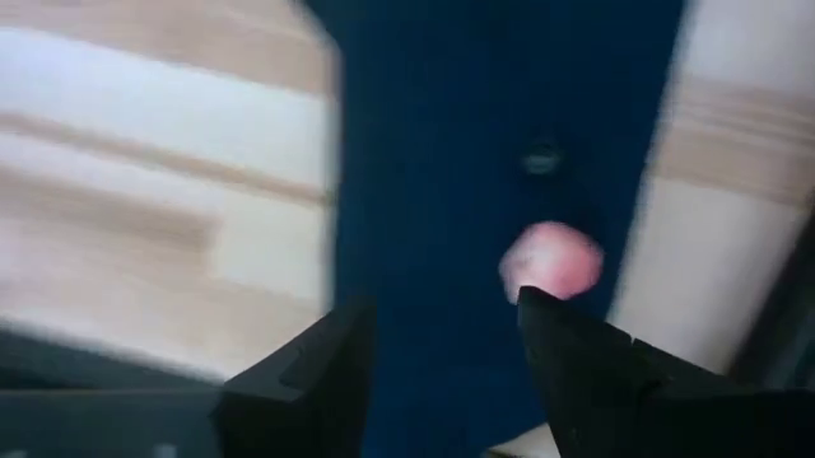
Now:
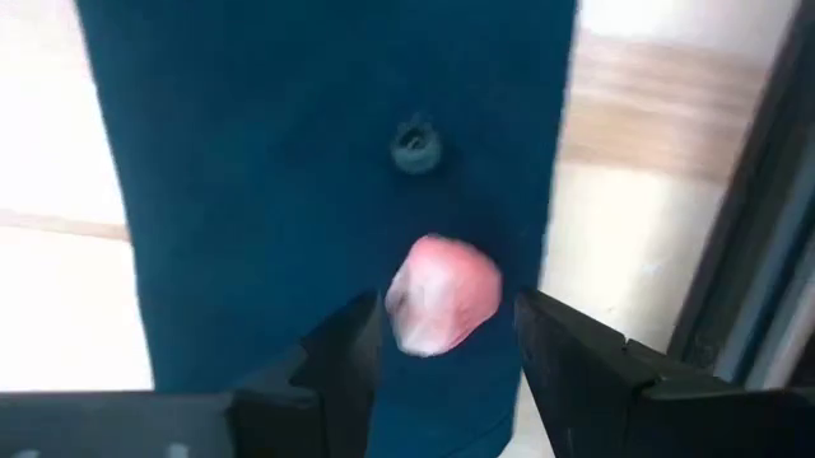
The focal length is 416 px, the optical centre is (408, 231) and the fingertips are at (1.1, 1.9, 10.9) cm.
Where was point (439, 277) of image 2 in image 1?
[550, 252]
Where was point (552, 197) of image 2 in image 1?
[643, 204]
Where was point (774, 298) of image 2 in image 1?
out of view
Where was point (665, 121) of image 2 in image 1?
[753, 151]
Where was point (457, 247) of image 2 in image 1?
[567, 233]
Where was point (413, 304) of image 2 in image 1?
[528, 269]
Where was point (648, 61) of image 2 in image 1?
[742, 102]
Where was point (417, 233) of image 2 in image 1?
[534, 221]
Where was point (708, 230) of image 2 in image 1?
[780, 246]
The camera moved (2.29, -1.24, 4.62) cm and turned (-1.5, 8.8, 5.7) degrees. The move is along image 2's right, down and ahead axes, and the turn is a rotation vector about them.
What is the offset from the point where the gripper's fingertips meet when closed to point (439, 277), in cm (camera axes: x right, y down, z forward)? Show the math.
Same point in image 1: (550, 252)
Lens distortion: small
Corrected for the turn = (550, 252) rotated by (1.5, -8.8, -5.7) degrees = (483, 230)
Shift in y = 230 − 277 = -47 px
Pixels from centre = 230 − 231 = -1 px
Depth = (focal length × move down − pixels from centre × move ahead) / shift = (416 × (-1.24) − (-1) × 4.62) / (-47) = (-515.84 − (-4.62)) / (-47) = -511.22 / (-47) = 10.9 cm
Right of the camera = (x − centre x) × depth / focal length = (439 − 408) × 10.9 / 416 = 0.8 cm
Down from the camera = (y − centre y) × depth / focal length = (277 − 231) × 10.9 / 416 = 1.2 cm
From the fingertips = (right, down, depth) − fingertips = (0.8, 1.2, 10.9) − (1.1, 1.9, 10.9) = (-0.3, -0.7, 0.0) cm
Would the fingertips close on that exact spot? yes
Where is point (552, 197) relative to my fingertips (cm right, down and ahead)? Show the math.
Same point in image 1: (643, 204)
Lens distortion: small
Corrected for the turn = (643, 204) rotated by (1.5, -8.8, -5.7) degrees = (561, 177)
Shift in y = 177 − 197 = -20 px
Pixels from centre = 177 − 231 = -54 px
Depth = (focal length × move down − pixels from centre × move ahead) / shift = (416 × (-1.24) − (-54) × 4.62) / (-20) = (-515.84 − (-249.48)) / (-20) = -266.36 / (-20) = 13.3 cm
Right of the camera = (x − centre x) × depth / focal length = (552 − 408) × 13.3 / 416 = 4.6 cm
Down from the camera = (y − centre y) × depth / focal length = (197 − 231) × 13.3 / 416 = -1.1 cm
From the fingertips = (right, down, depth) − fingertips = (4.6, -1.1, 13.3) − (1.1, 1.9, 10.9) = (3.5, -3.0, 2.4) cm
Would the fingertips close on that exact spot? no
